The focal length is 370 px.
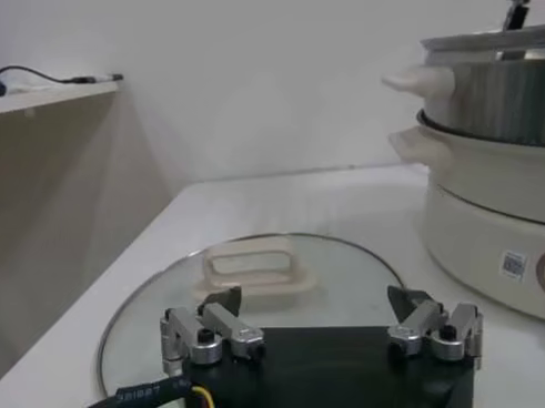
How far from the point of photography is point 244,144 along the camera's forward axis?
701 millimetres

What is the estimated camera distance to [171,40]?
2.115 ft

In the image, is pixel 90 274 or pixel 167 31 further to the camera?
pixel 90 274

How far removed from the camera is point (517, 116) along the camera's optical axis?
23.4 cm

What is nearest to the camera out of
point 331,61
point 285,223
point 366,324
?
point 366,324

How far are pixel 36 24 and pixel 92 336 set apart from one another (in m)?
0.59

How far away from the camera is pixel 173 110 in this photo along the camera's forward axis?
69.1 cm

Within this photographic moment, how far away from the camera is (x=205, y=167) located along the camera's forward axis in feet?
2.38

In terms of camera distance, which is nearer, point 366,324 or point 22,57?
point 366,324

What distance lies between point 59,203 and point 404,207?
686 millimetres

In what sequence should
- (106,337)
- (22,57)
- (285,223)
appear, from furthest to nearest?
(22,57) → (285,223) → (106,337)

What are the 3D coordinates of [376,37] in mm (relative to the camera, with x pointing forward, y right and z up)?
(603, 176, 281)

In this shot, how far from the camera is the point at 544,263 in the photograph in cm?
25.2

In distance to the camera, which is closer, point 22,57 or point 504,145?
point 504,145

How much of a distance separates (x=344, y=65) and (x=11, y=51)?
59.8 centimetres

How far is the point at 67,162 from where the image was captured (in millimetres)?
747

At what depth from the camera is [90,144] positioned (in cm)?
73.0

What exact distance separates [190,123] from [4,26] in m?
0.36

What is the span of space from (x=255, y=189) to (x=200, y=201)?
10.0 centimetres

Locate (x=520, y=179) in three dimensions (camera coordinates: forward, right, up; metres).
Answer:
(0.248, 0.177, 0.018)

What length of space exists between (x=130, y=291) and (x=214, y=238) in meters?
0.13

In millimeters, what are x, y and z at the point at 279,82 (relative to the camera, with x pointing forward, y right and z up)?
(651, 13, 216)

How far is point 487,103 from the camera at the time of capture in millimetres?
251
